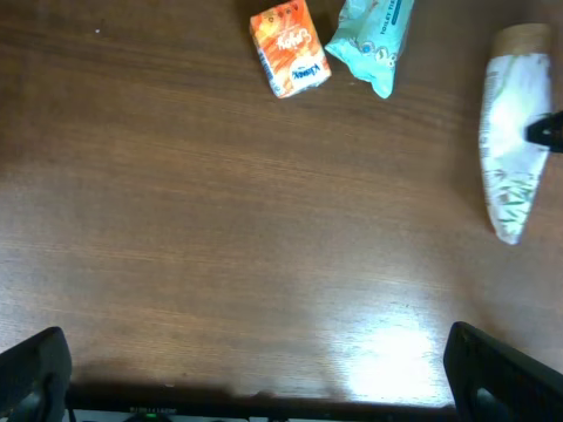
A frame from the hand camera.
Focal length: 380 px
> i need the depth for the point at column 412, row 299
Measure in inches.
around 17.1 inches
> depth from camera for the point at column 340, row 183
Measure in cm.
around 40.0 centimeters
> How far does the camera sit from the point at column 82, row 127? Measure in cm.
around 34.1 centimeters
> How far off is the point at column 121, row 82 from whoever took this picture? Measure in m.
around 0.344 meters
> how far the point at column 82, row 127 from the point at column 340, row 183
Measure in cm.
around 25.7 centimeters
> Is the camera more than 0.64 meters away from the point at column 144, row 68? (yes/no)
no
